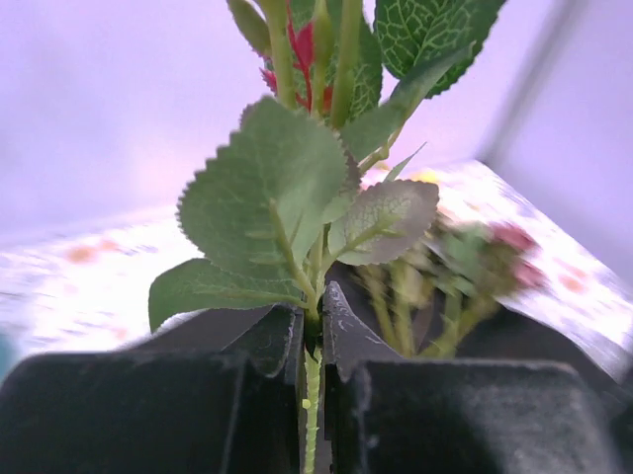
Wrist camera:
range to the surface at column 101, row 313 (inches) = 20.2
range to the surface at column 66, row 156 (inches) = 21.0
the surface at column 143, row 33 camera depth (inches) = 18.6
